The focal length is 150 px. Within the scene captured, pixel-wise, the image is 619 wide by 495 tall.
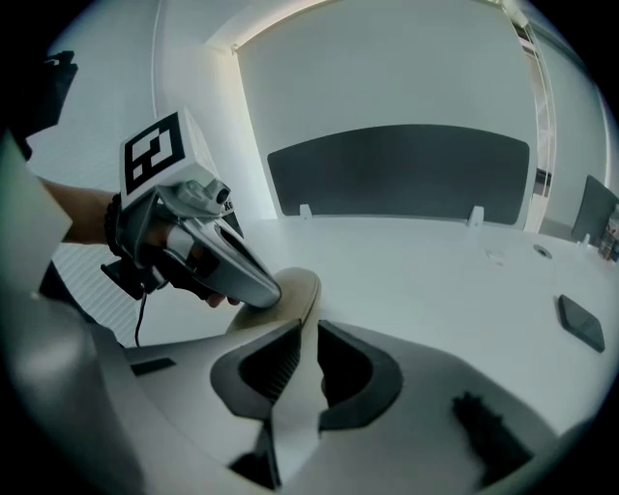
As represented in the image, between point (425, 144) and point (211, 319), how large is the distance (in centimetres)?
56.0

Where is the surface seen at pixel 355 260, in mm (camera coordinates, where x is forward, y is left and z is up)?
(276, -86, -27)

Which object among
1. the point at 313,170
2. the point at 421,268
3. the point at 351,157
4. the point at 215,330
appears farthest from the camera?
the point at 313,170

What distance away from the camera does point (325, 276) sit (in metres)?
0.257

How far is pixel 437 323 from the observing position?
13.4cm

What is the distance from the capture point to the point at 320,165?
1.294ft

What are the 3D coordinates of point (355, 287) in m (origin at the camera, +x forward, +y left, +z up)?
(0.220, -0.070, -0.065)

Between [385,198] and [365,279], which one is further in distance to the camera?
[385,198]

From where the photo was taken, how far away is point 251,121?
54.7 centimetres

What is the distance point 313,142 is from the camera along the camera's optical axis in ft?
1.192

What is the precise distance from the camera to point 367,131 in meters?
0.293

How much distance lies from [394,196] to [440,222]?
0.490ft

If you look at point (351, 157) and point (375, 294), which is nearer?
point (375, 294)

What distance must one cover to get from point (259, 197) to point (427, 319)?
0.775 metres

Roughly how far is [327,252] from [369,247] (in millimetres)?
94

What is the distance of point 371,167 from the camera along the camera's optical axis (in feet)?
1.114

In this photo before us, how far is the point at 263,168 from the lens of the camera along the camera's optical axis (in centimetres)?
67.6
